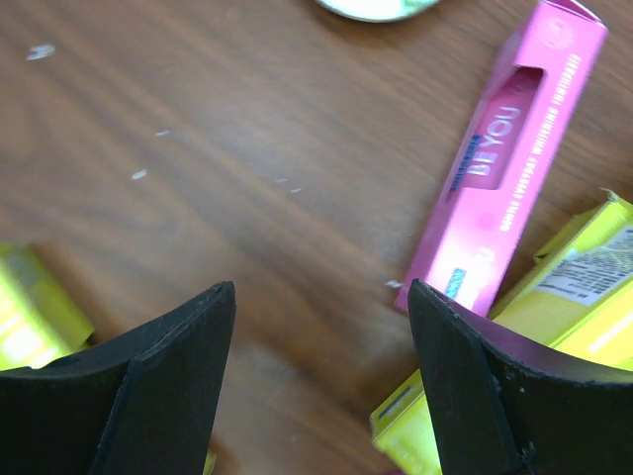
If the jaws kept going straight ahead, would they pass within 5 centimeters of the pink carton located at [546, 59]? Return a boolean.
=> False
